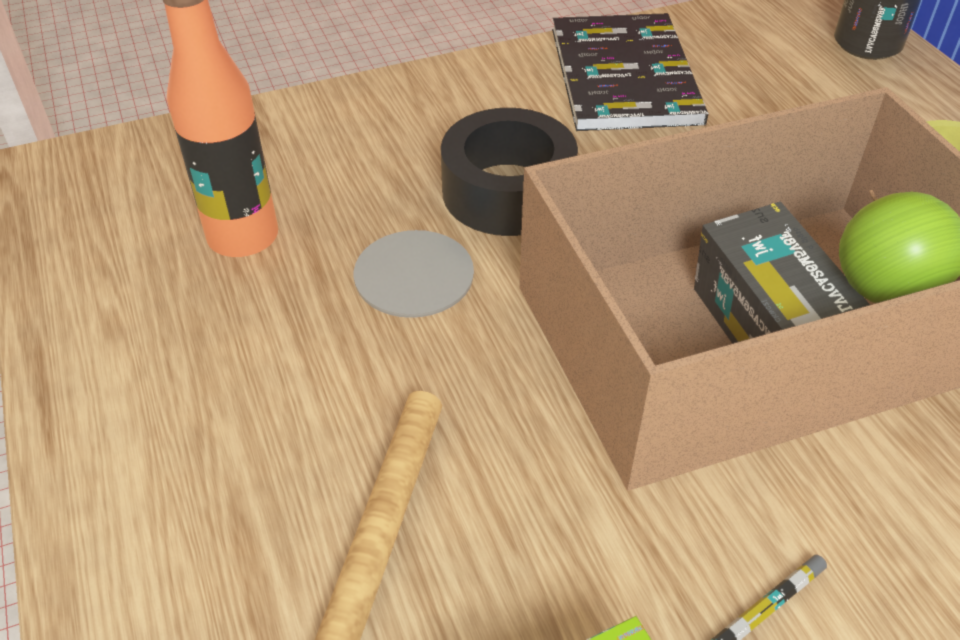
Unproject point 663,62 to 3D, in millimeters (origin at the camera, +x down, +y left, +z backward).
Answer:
(-256, -183, -960)

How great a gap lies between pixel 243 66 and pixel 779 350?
1996 millimetres

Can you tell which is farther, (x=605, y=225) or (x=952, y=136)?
(x=952, y=136)

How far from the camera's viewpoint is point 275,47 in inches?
93.50

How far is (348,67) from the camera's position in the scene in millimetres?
2314

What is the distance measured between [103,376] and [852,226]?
0.535m

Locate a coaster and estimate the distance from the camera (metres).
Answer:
(413,273), 0.770 metres

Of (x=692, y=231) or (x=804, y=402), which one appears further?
(x=692, y=231)

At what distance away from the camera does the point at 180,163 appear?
2.865ft

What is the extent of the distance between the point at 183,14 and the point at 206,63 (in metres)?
0.038

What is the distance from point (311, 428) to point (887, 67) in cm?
69.7

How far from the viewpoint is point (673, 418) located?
59.1 cm

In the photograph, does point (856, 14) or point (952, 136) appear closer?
point (952, 136)

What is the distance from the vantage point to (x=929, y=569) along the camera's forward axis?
59.8 centimetres

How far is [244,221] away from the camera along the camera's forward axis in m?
0.765

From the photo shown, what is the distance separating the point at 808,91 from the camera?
3.116 ft

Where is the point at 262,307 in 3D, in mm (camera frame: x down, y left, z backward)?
(-10, 169, -751)

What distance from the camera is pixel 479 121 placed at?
836 mm
